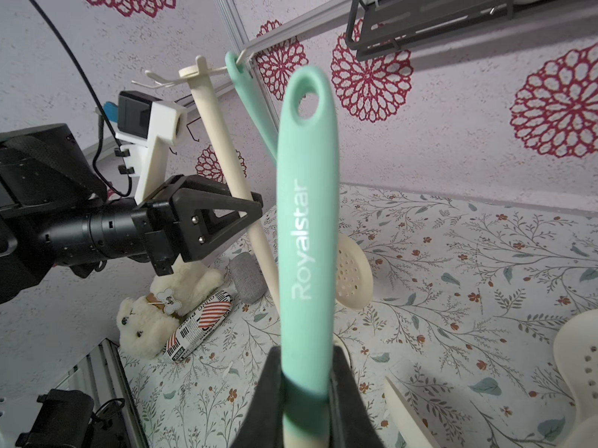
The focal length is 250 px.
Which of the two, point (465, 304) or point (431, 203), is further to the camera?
point (431, 203)

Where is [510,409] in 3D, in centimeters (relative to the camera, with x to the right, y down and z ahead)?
(25.2, 20.6, 29.4)

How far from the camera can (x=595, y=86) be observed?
0.371m

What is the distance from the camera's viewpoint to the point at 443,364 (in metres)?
0.352

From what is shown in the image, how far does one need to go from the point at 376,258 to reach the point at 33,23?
80.3 cm

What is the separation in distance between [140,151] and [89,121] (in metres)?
0.486

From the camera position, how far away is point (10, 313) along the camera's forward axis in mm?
549

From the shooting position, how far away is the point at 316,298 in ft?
0.231

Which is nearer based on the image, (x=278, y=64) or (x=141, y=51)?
(x=141, y=51)

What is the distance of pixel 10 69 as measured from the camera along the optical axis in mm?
483

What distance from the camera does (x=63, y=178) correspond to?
22.2cm

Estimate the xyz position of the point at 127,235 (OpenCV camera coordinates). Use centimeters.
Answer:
(-15.8, 0.9, 23.7)

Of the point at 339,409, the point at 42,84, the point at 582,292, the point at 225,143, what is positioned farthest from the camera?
the point at 42,84

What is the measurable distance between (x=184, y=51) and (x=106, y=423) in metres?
0.780

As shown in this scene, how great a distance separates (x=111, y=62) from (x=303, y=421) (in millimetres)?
770

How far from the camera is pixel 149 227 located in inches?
8.97

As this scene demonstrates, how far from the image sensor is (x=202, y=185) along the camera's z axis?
0.893 ft

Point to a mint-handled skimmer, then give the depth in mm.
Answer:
(307, 232), 67 mm
